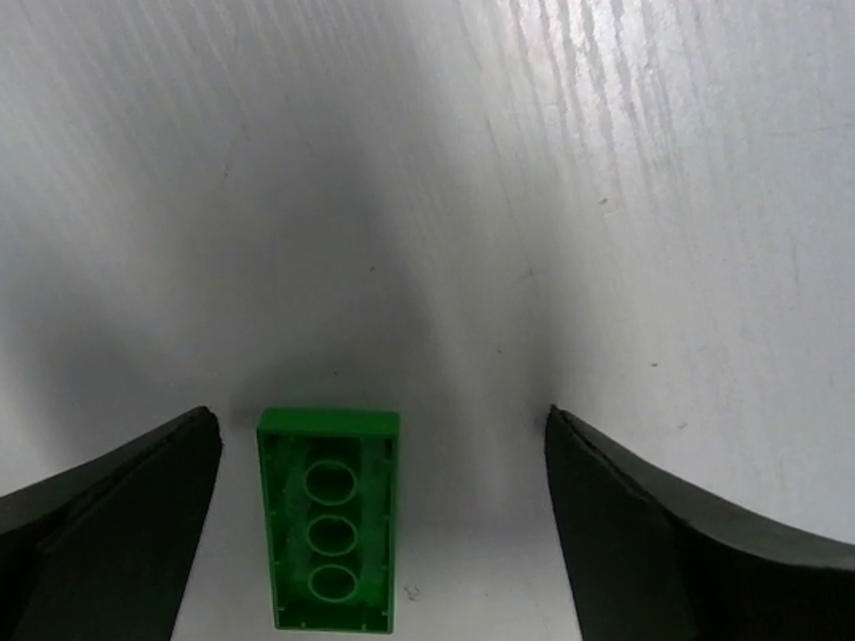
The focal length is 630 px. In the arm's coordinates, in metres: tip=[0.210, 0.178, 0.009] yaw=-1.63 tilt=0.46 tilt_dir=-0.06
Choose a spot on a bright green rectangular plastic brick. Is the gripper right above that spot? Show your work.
Bright green rectangular plastic brick: at (329, 520)
Where the gripper would land: (380, 421)
Offset right in the picture ≈ -0.012 m
Offset up in the picture ≈ -0.026 m
Picture right, in the arm's axes = (cos(yaw), sin(yaw)) = (cos(-1.63), sin(-1.63)) = (-0.059, -0.998)
Picture up, in the arm's axes = (-sin(yaw), cos(yaw)) = (0.998, -0.059)
Move = offset right × picture right + offset up × picture up = -0.012 × (-0.059, -0.998) + (-0.026) × (0.998, -0.059) = (-0.025, 0.014) m
Goal = tip + move = (0.210, 0.178) + (-0.025, 0.014) = (0.185, 0.192) m
Length of the move = √((-0.025)² + 0.014²) = 0.029 m
Lined up (within 0.02 m)? 0.029 ≥ 0.02, so no
